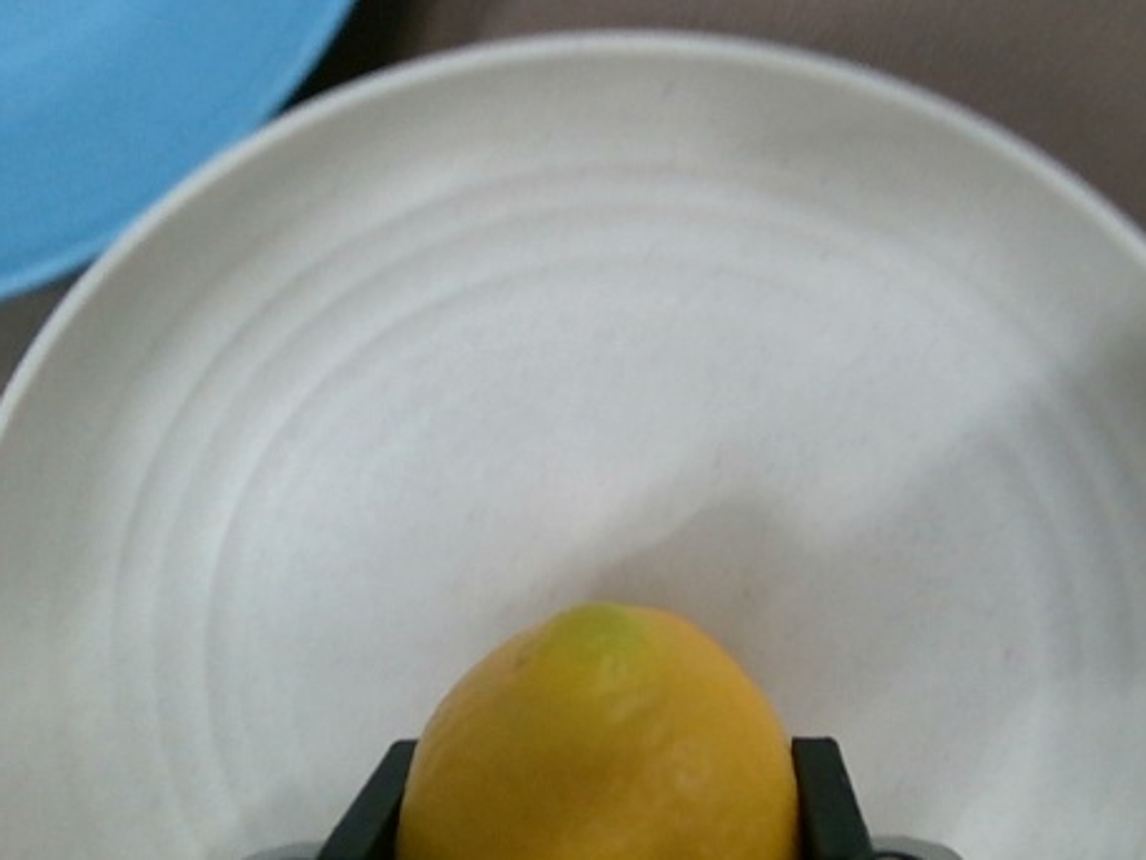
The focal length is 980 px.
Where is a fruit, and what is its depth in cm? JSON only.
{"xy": [596, 815], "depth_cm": 11.9}
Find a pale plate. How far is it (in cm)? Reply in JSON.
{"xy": [699, 323], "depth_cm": 16.7}
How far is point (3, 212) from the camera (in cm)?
15.9
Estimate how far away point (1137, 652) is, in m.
0.17
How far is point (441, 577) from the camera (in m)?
0.18
